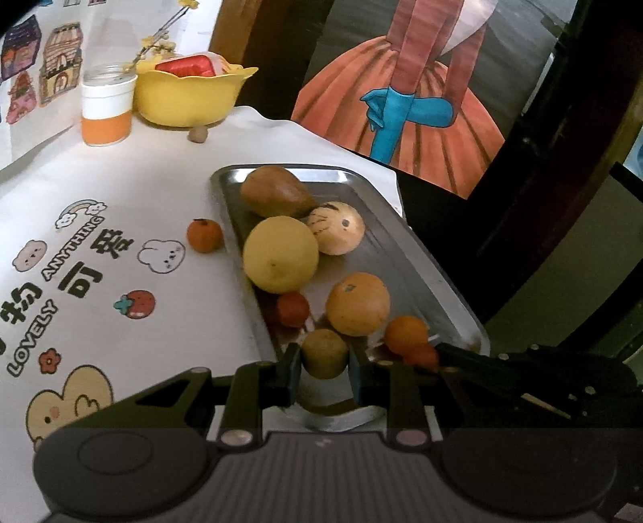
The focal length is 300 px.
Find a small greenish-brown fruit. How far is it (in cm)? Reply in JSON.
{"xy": [324, 352], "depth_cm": 14.0}
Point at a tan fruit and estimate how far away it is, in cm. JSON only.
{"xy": [336, 227], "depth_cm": 25.0}
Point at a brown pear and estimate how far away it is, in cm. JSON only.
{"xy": [274, 192], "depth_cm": 25.9}
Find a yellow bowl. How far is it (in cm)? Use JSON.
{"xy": [189, 96], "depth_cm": 32.1}
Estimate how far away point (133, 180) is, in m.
0.267
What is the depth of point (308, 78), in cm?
63.8
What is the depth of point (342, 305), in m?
0.200
